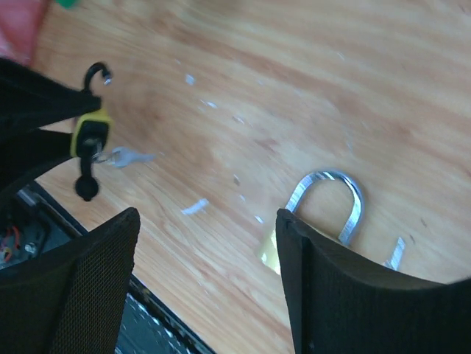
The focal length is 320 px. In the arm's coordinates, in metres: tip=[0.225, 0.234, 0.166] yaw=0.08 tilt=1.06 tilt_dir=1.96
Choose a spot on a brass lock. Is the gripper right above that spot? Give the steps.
Brass lock: pixel (268, 251)
Where the gripper would land: (292, 215)
Gap right in the picture: about -0.023 m
Gap up in the picture: about -0.033 m
Picture right, in the arm's axes = (cos(yaw), sin(yaw)) = (cos(0.08), sin(0.08)) = (0.997, 0.080)
Picture up, in the arm's axes = (-sin(yaw), cos(yaw)) = (-0.080, 0.997)
Move = gap right * picture right + gap up * picture up = -0.023 * (0.997, 0.080) + (-0.033) * (-0.080, 0.997) = (-0.020, -0.035) m
Goal = tip + move = (0.225, 0.234) + (-0.020, -0.035) = (0.205, 0.199) m
Length of the move = sqrt((-0.020)^2 + (-0.035)^2) = 0.040 m
Lined up (within 0.02 m)? 0.040 >= 0.02, so no
